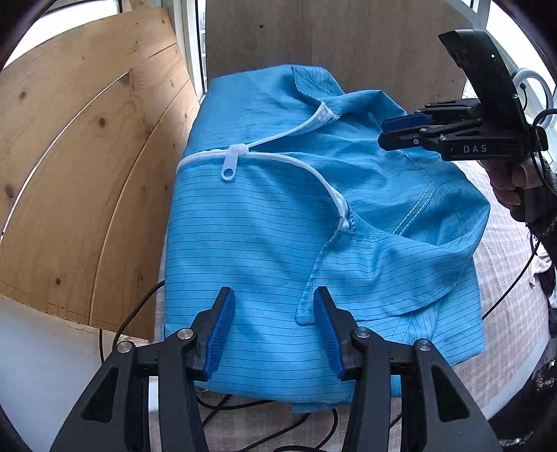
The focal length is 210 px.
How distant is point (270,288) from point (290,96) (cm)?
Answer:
20.9 cm.
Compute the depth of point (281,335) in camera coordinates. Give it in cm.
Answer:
12.2 cm.
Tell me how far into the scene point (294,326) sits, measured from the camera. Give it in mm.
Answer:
127 mm.
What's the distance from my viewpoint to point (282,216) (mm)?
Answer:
157 mm.
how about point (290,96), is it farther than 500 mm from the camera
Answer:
No.
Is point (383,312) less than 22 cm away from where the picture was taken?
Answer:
Yes.
